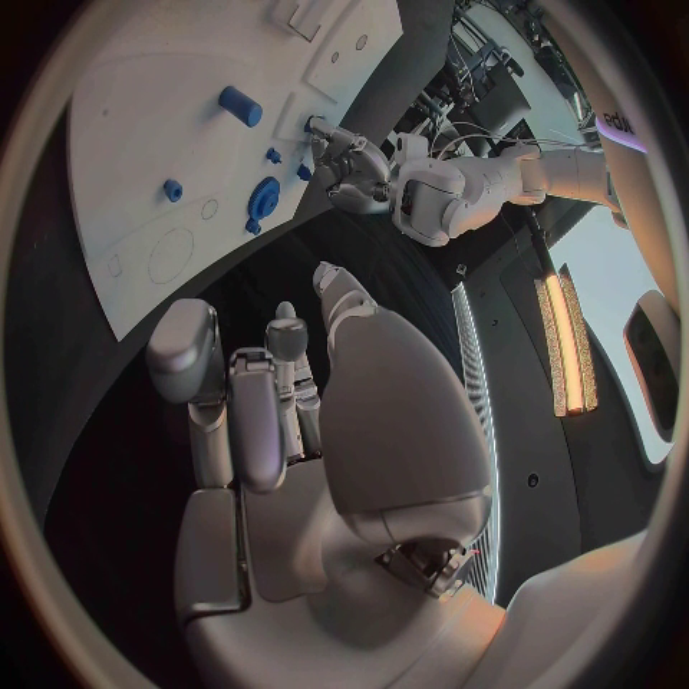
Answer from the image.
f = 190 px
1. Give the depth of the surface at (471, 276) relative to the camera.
roughly 2.462 metres
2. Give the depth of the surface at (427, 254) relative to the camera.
roughly 2.652 metres
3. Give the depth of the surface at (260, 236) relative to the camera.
roughly 0.353 metres
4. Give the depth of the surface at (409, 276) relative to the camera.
roughly 1.792 metres
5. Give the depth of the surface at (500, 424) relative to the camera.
roughly 1.167 metres
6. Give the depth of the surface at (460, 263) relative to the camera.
roughly 2.518 metres
